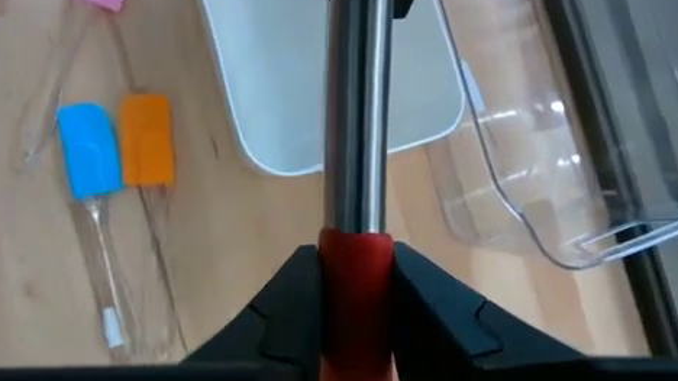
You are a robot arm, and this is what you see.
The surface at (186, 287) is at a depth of 30.7 cm.
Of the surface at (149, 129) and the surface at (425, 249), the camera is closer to the surface at (149, 129).
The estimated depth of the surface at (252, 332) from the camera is 6.6 cm.
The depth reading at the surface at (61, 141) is 28.9 cm.
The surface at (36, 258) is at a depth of 28.3 cm.
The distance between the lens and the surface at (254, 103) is 33.1 cm.
